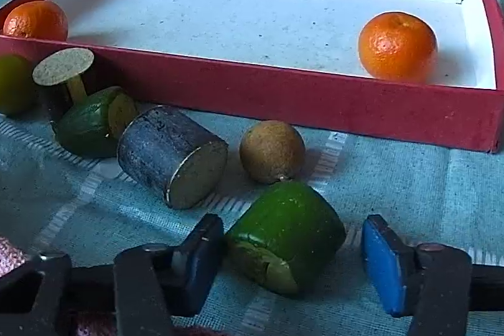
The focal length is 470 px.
Which is nearer the left edge of the frame, the orange at pixel 396,40 or the green fruit chunk at pixel 289,234? the green fruit chunk
Someone behind the camera is looking at the green fruit chunk at pixel 289,234. Which way should they turn their head to see the orange at pixel 396,40, right or left? right
